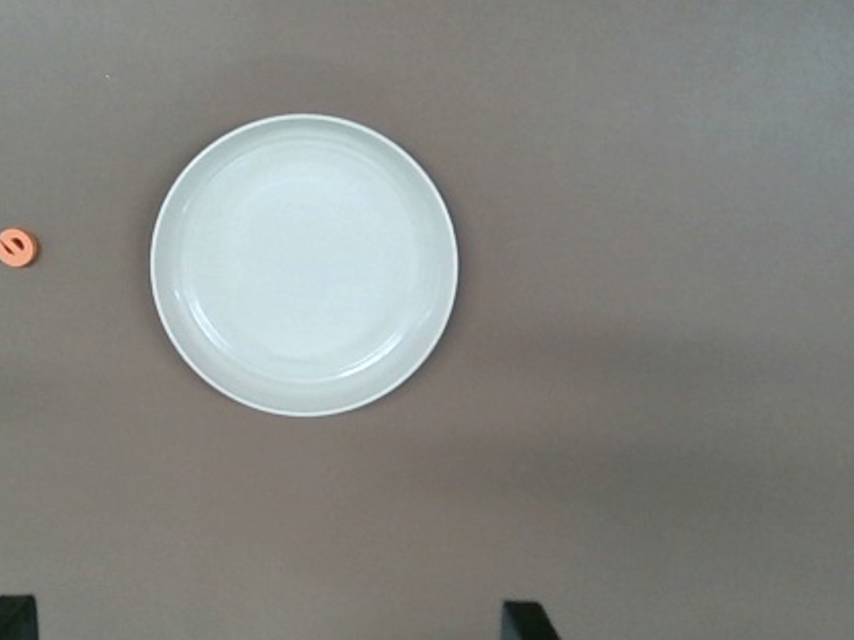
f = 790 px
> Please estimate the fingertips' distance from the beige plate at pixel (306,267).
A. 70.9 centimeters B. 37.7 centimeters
B
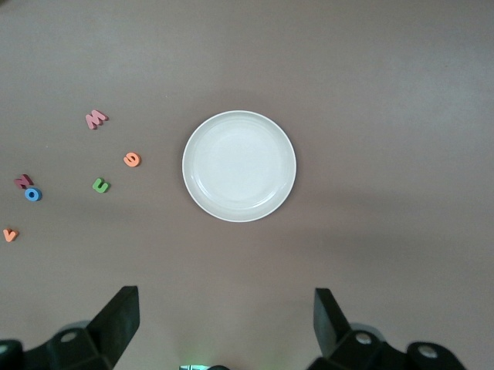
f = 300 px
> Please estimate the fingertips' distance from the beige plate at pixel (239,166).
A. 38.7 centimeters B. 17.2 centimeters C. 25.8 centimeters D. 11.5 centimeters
A
